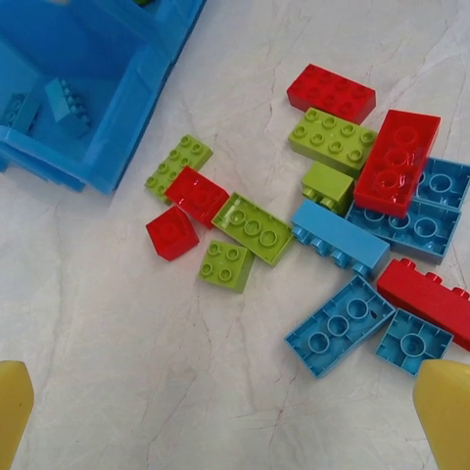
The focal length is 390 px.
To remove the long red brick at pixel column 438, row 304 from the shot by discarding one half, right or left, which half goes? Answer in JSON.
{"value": "right"}

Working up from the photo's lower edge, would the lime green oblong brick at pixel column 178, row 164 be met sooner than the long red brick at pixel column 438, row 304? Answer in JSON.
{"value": "no"}

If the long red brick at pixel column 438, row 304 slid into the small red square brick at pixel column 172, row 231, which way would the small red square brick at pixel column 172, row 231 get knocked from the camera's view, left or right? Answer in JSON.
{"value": "left"}

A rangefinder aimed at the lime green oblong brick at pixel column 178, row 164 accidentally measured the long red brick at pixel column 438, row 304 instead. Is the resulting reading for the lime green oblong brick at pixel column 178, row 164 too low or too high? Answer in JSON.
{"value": "too low"}

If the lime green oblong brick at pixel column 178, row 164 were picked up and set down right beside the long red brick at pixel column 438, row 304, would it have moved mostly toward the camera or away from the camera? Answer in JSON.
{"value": "toward the camera"}

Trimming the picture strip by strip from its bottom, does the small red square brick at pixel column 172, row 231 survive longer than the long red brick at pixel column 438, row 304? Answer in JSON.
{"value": "yes"}

